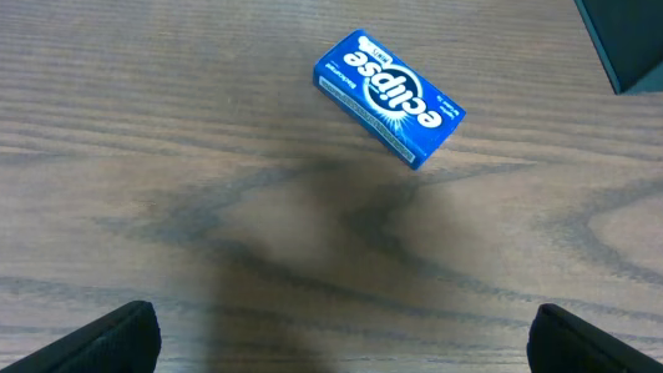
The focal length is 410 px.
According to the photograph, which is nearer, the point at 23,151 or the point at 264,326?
the point at 264,326

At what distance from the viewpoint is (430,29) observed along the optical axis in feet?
0.830

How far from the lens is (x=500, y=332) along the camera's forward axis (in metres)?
0.193

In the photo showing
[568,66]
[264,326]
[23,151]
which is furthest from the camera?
[568,66]

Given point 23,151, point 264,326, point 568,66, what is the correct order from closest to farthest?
1. point 264,326
2. point 23,151
3. point 568,66

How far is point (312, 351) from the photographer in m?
0.186

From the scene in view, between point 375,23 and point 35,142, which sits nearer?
point 35,142

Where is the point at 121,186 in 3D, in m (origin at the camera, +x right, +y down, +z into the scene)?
(-0.107, 0.000, 0.208)

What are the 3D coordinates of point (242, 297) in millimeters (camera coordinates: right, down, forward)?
(-42, 52, 192)

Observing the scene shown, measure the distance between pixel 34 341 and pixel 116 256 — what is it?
0.048 meters

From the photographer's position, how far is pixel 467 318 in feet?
0.637

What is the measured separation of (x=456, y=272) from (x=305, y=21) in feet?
0.564

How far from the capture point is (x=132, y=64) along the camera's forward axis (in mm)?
233

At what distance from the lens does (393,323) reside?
0.629 ft

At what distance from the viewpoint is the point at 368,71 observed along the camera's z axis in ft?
0.695

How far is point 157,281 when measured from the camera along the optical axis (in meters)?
0.193

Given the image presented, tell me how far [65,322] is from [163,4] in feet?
0.610

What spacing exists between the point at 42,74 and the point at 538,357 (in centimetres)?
27.0

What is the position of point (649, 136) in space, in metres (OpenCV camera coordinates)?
(0.191, -0.030, 0.235)

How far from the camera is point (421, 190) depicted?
0.216 metres

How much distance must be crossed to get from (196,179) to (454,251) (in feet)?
0.452

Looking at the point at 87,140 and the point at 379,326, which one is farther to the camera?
the point at 87,140

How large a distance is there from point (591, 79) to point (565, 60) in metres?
0.020
